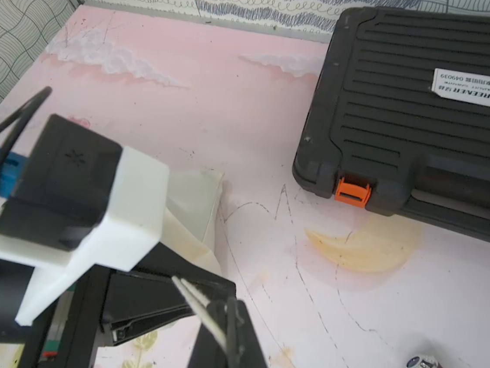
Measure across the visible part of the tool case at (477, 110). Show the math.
Actual size ≈ 26.7 cm
Endpoints: (467, 234), (486, 17)
Size in the image = √((486 − 467)² + (234 − 17)²) = 218 px
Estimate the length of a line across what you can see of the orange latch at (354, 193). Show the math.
Actual size ≈ 3.7 cm
Endpoints: (337, 187), (368, 198)
Size in the image = √((368 − 337)² + (198 − 187)²) = 33 px
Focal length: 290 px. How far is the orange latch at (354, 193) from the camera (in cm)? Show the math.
Depth = focal length × actual size ÷ size in the image = 290 × 3.7 ÷ 33 = 32.5 cm
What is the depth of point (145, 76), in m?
0.595
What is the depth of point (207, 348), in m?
0.073
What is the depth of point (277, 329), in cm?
35.0
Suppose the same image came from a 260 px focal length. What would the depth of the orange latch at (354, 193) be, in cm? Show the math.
Depth = focal length × actual size ÷ size in the image = 260 × 3.7 ÷ 33 = 29.2 cm
